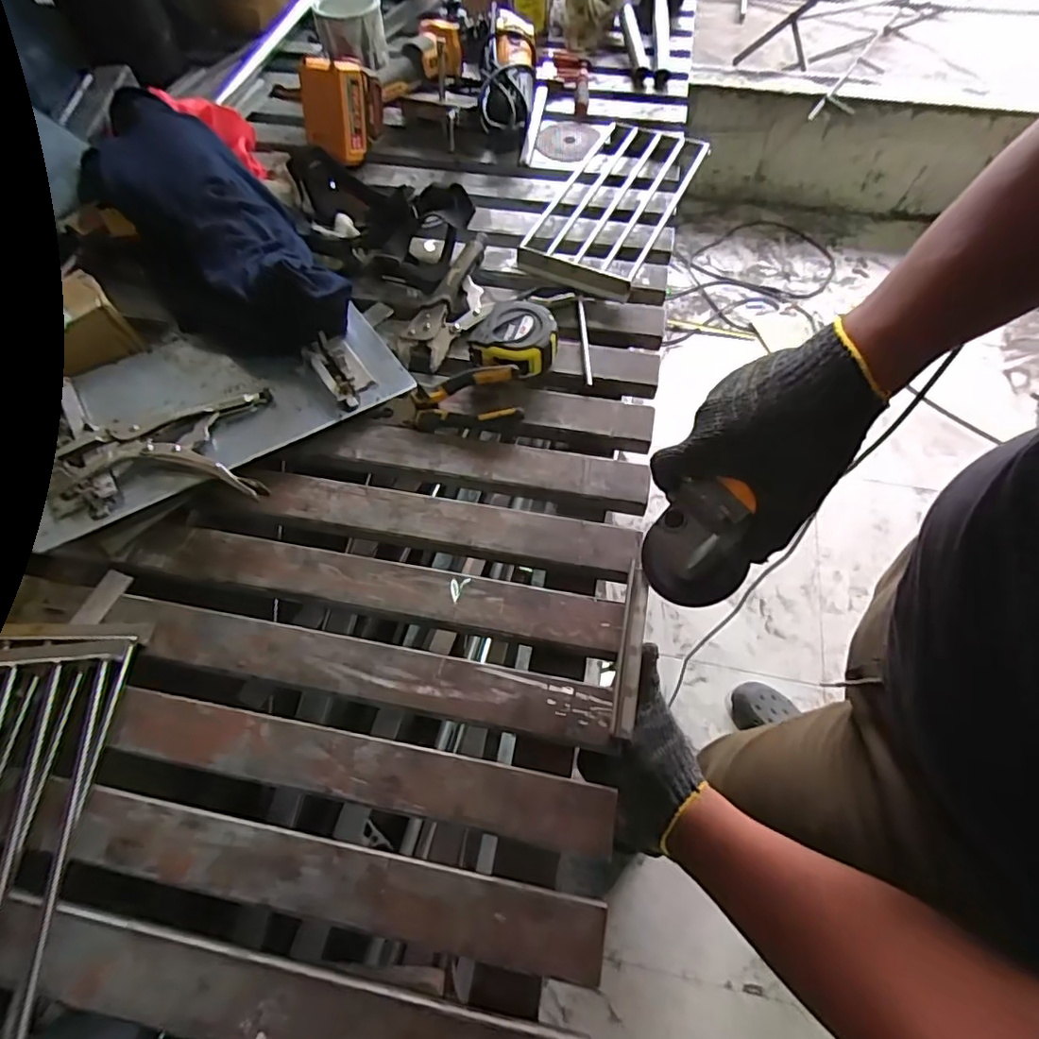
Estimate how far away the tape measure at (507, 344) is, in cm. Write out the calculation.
Edge pixels: (467, 339), (558, 339)
Actual size parallel to the image plane ≈ 9.9 cm
Apparent size = 558 - 467 = 91 px
Focal length ≈ 570 px
Distance from the camera = focal length · actual size / apparent size = 570 · 9.9 / 91 = 62.0 cm
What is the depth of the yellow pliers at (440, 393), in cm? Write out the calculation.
Edge pixels: (398, 422), (522, 407)
Actual size parallel to the image plane ≈ 13.2 cm
Apparent size = √((522 - 398)² + (422 - 407)²) = 125 px
Distance from the camera = focal length · actual size / apparent size = 570 · 13.2 / 125 = 60.2 cm
